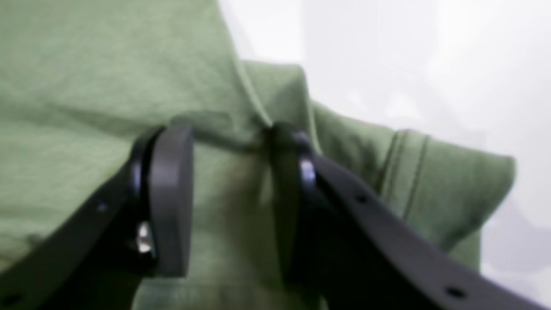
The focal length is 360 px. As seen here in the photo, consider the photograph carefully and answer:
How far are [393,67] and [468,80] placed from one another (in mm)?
25

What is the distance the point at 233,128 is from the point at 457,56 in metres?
0.080

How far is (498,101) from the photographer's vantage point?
0.130 meters

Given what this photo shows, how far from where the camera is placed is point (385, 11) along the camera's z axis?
0.423 feet

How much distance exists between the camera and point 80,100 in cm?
11.1

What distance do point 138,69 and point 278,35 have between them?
1.95 inches

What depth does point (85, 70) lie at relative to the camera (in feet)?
0.367

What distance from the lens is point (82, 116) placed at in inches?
4.39

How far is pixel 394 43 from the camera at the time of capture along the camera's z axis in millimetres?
129

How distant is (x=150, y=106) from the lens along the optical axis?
11.3 cm

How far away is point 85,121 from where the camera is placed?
0.112 meters

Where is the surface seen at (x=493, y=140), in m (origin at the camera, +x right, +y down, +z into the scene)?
(0.072, -0.005, 0.130)

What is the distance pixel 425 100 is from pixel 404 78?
1.0cm

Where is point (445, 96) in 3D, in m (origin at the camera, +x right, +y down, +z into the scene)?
(0.057, -0.020, 0.130)

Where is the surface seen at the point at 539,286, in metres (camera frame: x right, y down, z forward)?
(0.088, 0.044, 0.131)

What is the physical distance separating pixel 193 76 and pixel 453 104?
0.289ft

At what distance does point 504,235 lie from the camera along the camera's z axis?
13.0cm

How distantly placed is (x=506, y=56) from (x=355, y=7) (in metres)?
0.052
